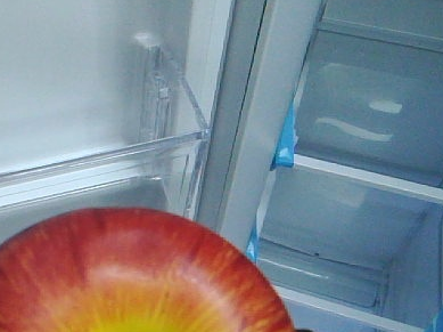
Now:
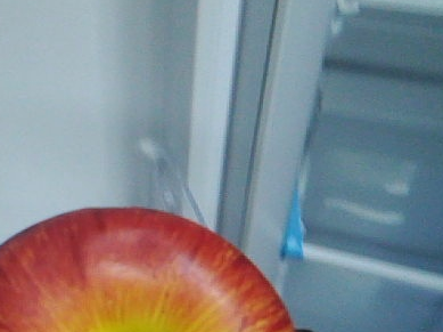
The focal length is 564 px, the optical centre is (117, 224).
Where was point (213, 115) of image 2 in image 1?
[213, 7]
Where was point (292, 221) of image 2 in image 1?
[285, 131]
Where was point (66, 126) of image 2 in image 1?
[54, 17]
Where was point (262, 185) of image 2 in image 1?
[259, 90]
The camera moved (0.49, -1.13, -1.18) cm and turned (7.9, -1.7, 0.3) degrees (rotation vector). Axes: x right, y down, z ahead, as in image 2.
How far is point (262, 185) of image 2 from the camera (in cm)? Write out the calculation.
Same point in image 1: (259, 90)
Lens distortion: small
Without the rotation = (259, 90) rotated by (-7.9, 1.7, -0.3) degrees = (273, 169)
Shift in y = 169 - 185 = -16 px
Pixels from centre = 169 - 224 = -55 px
Depth = (focal length · move down - pixels from centre · move ahead) / shift = (564 · (-1.13) - (-55) · (-1.18)) / (-16) = (-637.32 - 64.9) / (-16) = -702.22 / (-16) = 43.9 cm
